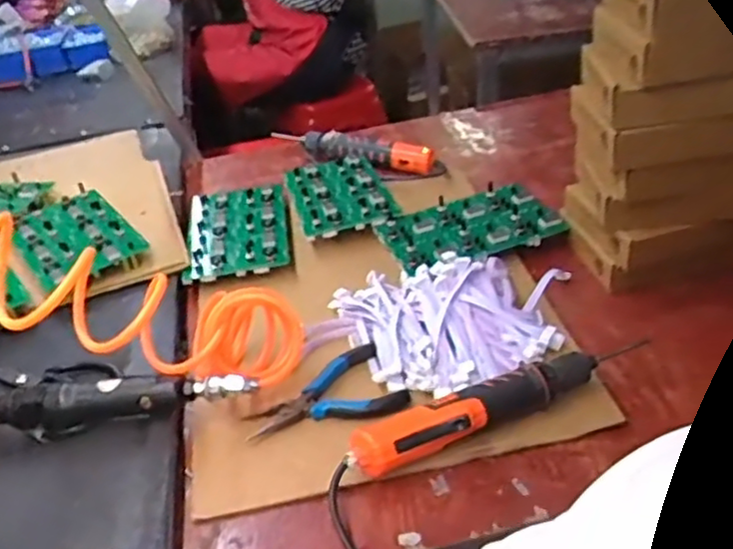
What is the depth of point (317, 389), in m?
0.650
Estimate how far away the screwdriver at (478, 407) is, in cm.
60.2
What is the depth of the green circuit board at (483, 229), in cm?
86.5
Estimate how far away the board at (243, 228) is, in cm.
91.3
